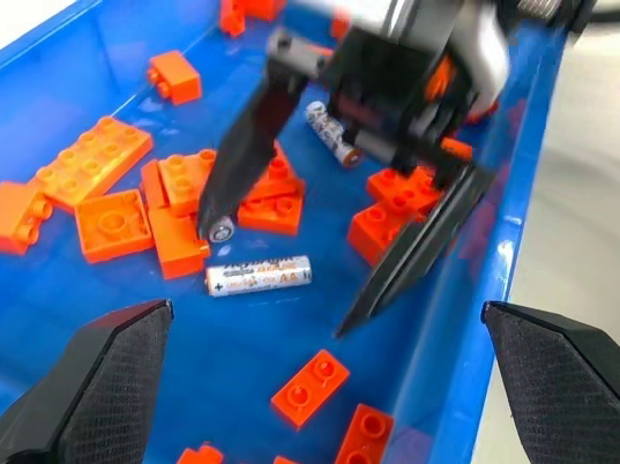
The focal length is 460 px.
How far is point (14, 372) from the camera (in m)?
0.180
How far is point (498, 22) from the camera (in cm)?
14.9
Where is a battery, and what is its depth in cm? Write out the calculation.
Location: (230, 279)
Opposite edges: (205, 283), (311, 269)
Size in the image = sqrt((311 - 205)^2 + (283 - 269)^2) = 107 px
True size ≈ 4.6 cm
Depth = focal length * true size / size in the image = 460 * 4.6 / 107 = 19.8 cm
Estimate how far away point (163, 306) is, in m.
0.096
